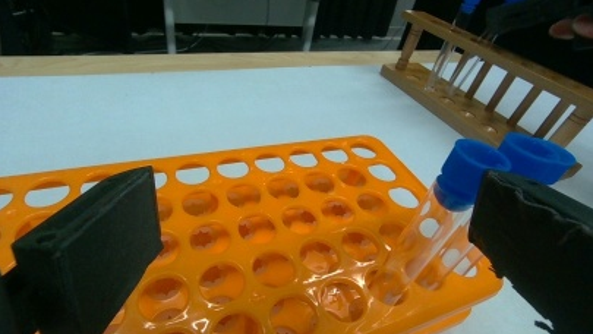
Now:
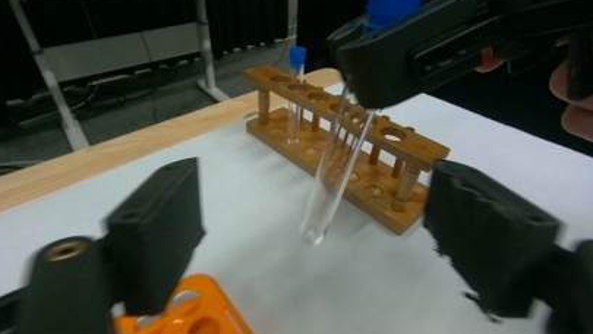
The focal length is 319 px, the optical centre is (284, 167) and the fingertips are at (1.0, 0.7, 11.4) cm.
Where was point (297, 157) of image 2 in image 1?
[434, 102]
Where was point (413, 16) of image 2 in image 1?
out of view
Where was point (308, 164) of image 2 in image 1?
[444, 109]
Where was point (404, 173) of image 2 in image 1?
[565, 125]
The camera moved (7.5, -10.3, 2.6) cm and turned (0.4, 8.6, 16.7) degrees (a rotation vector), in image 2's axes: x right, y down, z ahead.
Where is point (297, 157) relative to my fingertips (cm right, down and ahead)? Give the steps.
Same point in image 1: (434, 102)
Lens distortion: small
Corrected for the turn = (434, 102) rotated by (-0.4, -8.6, -16.7) degrees = (357, 76)
Parallax in y = 76 - 157 = -81 px
Pixels from centre = 76 - 167 = -91 px
Depth = (focal length * move down - pixels from centre * move ahead) / parallax = (319 * (-10.3) - (-91) * 2.6) / (-81) = (-3285.7 - (-236.6)) / (-81) = -3049.1 / (-81) = 37.6 cm
Right of the camera = (x - centre x) * depth / focal length = (297 - 284) * 37.6 / 319 = 1.5 cm
Down from the camera = (y - centre y) * depth / focal length = (157 - 167) * 37.6 / 319 = -1.2 cm
Offset = (right, down, depth) - fingertips = (1.5, -1.2, 37.6) - (1.0, 0.7, 11.4) = (0.5, -1.9, 26.2) cm
Between the fingers? no
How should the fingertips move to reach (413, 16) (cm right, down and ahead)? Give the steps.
Same point in image 1: out of view, so can't triangulate
Estimated depth ~ 9.4 cm
Right of the camera = (x - centre x) * depth / focal length = (413 - 284) * 9.4 / 319 = 3.8 cm
Down from the camera = (y - centre y) * depth / focal length = (16 - 167) * 9.4 / 319 = -4.4 cm
Offset = (right, down, depth) - fingertips = (3.8, -4.4, 9.4) - (1.0, 0.7, 11.4) = (2.8, -5.1, -2.0) cm
Between the fingers? no
